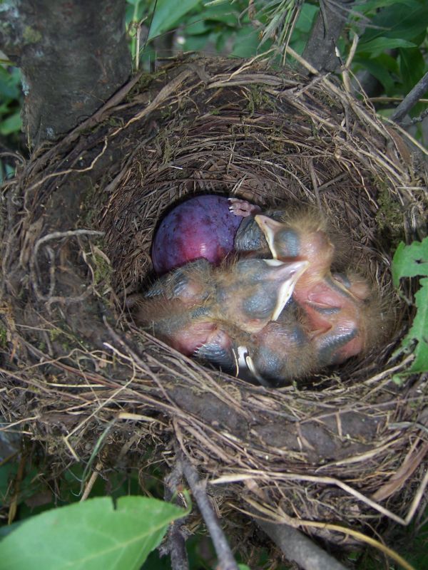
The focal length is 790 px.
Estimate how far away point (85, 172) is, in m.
0.17
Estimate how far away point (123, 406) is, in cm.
16.7
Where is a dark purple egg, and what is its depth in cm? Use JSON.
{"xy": [195, 233], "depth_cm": 21.4}
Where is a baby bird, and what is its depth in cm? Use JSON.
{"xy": [215, 303], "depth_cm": 19.4}
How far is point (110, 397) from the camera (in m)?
0.16
